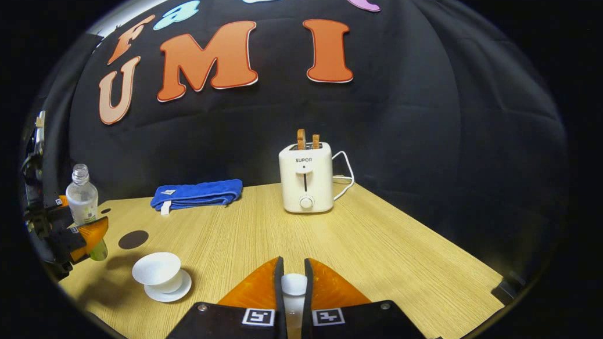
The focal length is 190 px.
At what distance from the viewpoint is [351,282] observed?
8.45 inches

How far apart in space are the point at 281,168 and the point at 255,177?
296 mm

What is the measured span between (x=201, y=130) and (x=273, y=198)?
15.55 inches

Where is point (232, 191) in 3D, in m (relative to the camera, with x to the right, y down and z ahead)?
(-0.238, 0.084, 0.605)

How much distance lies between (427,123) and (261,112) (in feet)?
1.992

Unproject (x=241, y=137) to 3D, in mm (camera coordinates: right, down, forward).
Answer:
(-216, -133, 648)

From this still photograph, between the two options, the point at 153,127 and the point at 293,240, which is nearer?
the point at 293,240

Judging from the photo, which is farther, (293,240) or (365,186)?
(365,186)

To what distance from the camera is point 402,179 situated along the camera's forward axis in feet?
2.194

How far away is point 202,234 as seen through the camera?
37.7 centimetres

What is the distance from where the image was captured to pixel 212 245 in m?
0.332

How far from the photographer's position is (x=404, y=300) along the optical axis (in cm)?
15.5

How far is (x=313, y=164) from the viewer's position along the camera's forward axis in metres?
0.426

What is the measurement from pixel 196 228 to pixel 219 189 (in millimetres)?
218

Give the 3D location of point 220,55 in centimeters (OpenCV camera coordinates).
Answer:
(-28.0, -47.2, 50.3)

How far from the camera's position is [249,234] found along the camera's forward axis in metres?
0.384

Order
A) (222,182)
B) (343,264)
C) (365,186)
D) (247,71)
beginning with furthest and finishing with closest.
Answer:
1. (365,186)
2. (222,182)
3. (247,71)
4. (343,264)

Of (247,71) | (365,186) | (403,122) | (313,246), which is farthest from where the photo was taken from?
(365,186)

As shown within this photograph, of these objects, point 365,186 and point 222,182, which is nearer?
point 222,182

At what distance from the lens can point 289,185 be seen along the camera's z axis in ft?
1.495

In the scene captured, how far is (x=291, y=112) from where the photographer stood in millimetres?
635

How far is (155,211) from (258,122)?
0.533 metres

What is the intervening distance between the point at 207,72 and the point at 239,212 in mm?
563
